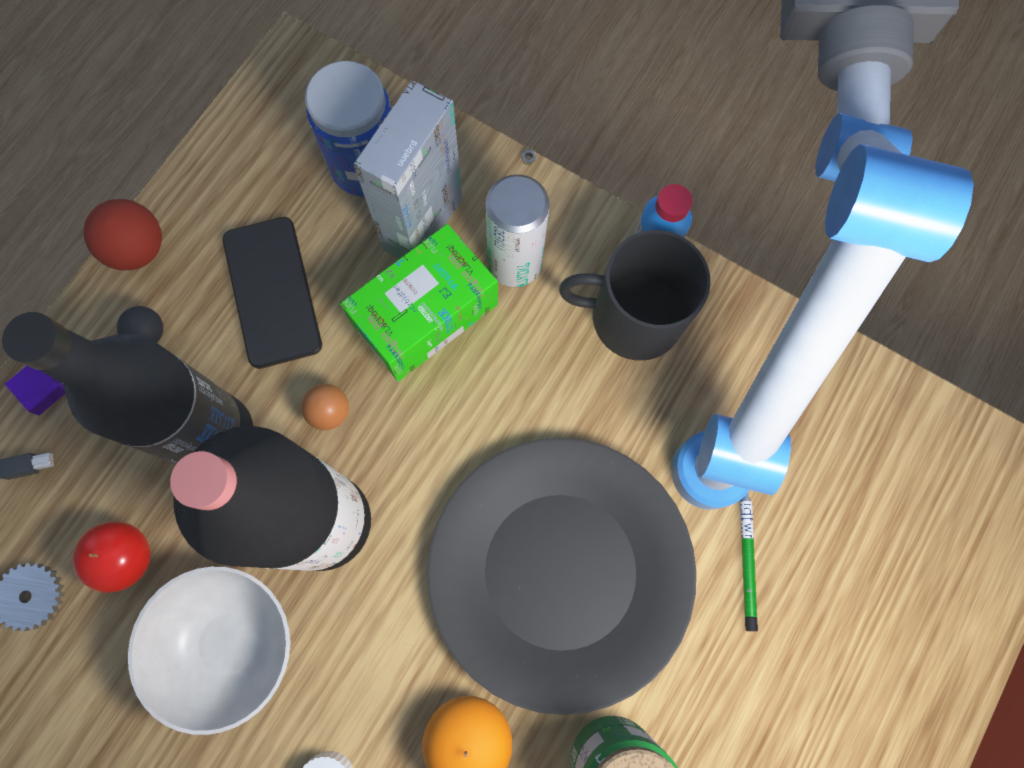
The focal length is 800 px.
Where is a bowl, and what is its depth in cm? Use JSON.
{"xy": [208, 650], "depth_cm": 69.9}
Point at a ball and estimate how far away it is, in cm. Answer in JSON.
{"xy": [324, 406], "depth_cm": 71.3}
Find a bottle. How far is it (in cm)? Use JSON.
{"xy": [267, 504], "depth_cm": 47.0}
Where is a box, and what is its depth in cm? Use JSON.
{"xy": [412, 170], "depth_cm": 64.1}
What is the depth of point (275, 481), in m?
0.477
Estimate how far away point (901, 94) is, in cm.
157.9
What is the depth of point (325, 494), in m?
0.539
